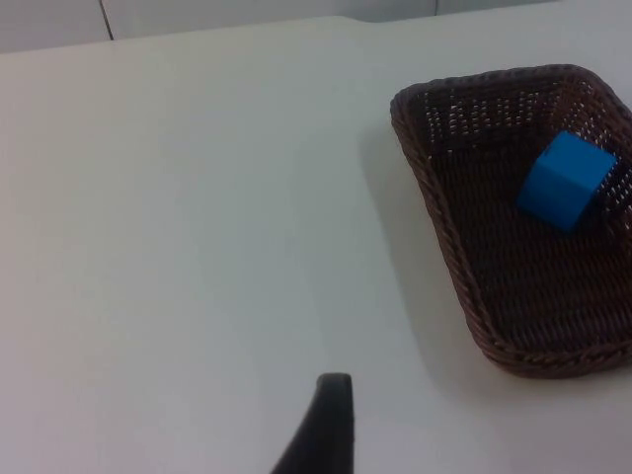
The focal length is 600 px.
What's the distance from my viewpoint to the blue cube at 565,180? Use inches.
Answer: I'd say 18.4 inches.
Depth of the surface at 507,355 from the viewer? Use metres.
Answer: It's roughly 0.371 metres from the lens.
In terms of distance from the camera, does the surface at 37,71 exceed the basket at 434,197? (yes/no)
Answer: yes
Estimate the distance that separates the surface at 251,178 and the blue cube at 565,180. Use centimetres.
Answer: 26.9 centimetres
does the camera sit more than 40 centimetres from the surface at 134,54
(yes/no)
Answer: yes
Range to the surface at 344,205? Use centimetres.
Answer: The surface at 344,205 sits about 53.8 centimetres away.
